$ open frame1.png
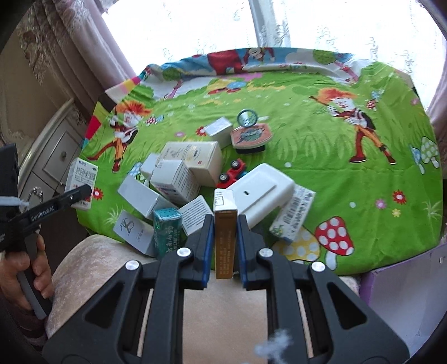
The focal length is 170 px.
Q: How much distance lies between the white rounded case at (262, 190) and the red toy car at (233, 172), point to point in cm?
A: 5.9
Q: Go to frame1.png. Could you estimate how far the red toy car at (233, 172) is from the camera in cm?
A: 24.0
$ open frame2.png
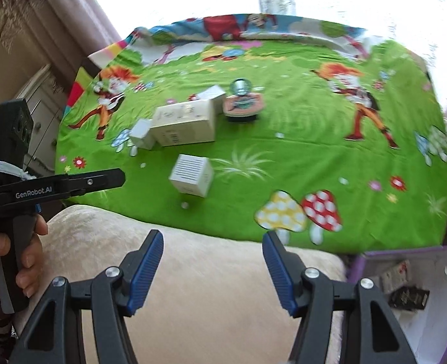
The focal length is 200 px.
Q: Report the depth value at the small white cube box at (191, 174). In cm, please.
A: 25.1
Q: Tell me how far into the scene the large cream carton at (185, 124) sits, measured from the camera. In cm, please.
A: 28.7
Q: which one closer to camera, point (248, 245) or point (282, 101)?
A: point (248, 245)
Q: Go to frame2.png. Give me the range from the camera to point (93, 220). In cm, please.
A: 22.9
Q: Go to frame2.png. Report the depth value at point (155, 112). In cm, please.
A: 30.7
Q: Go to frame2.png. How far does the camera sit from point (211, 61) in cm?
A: 45.1
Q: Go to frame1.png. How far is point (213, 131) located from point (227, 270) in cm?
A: 21.9
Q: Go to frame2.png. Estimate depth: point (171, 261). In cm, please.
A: 17.9
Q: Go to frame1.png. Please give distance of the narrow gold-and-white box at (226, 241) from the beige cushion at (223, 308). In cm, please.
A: 7.7
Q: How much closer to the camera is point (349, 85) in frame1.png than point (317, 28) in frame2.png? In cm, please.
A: 6.6
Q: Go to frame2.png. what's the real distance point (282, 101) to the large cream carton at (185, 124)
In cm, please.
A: 18.4
